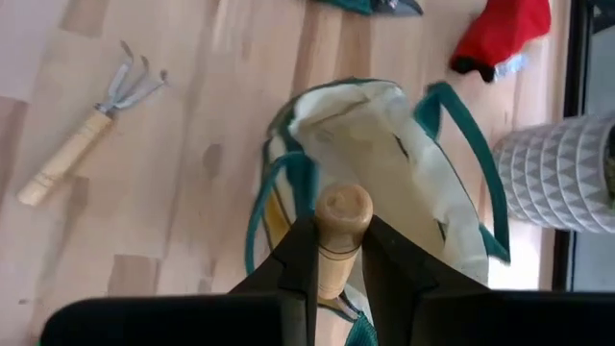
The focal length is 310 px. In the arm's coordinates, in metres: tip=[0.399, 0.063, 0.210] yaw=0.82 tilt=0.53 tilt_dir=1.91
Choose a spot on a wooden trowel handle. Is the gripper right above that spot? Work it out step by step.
Wooden trowel handle: pixel (338, 231)
Spot straight below the gripper: (266, 213)
Offset right in the image ≈ -0.008 m, ignoring height (the point only appears right of the landing spot because of the viewpoint)
Offset up in the image ≈ 0.000 m
Image right, in the arm's axes = (cos(yaw), sin(yaw)) = (cos(0.82), sin(0.82)) = (0.682, 0.731)
Image up, in the arm's axes = (-sin(yaw), cos(yaw)) = (-0.731, 0.682)
Move = offset right × image right + offset up × image up = -0.008 × (0.682, 0.731) + 0.000 × (-0.731, 0.682) = (-0.005, -0.006) m
Goal = tip + move = (0.399, 0.063) + (-0.005, -0.006) = (0.394, 0.057) m
Length of the move = √((-0.005)² + (-0.006)²) = 0.008 m
Lined up (within 0.02 m)? 0.008 < 0.02, so yes
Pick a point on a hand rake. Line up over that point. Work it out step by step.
Hand rake: pixel (88, 132)
Spot straight below the gripper: (266, 213)
Offset right in the image ≈ -0.157 m
Offset up in the image ≈ 0.068 m
Image right, in the arm's axes = (cos(yaw), sin(yaw)) = (cos(0.82), sin(0.82)) = (0.682, 0.731)
Image up, in the arm's axes = (-sin(yaw), cos(yaw)) = (-0.731, 0.682)
Move = offset right × image right + offset up × image up = -0.157 × (0.682, 0.731) + 0.068 × (-0.731, 0.682) = (-0.157, -0.068) m
Goal = tip + move = (0.399, 0.063) + (-0.157, -0.068) = (0.242, -0.005) m
Length of the move = √((-0.157)² + (-0.068)²) = 0.171 m
Lined up before moving (within 0.02 m)? 0.171 ≥ 0.02, so no
